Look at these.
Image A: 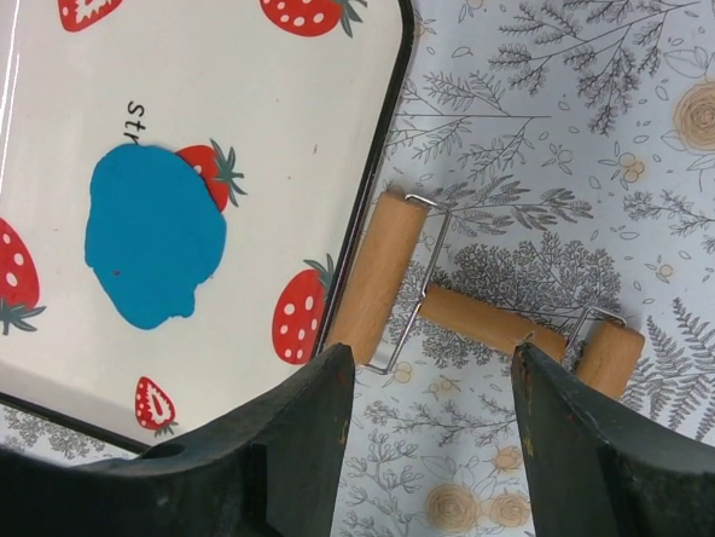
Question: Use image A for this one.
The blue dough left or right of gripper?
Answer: left

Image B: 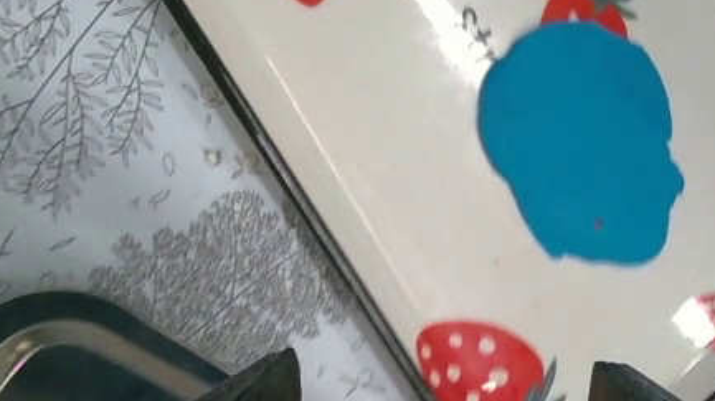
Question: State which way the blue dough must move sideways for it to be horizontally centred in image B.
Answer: left

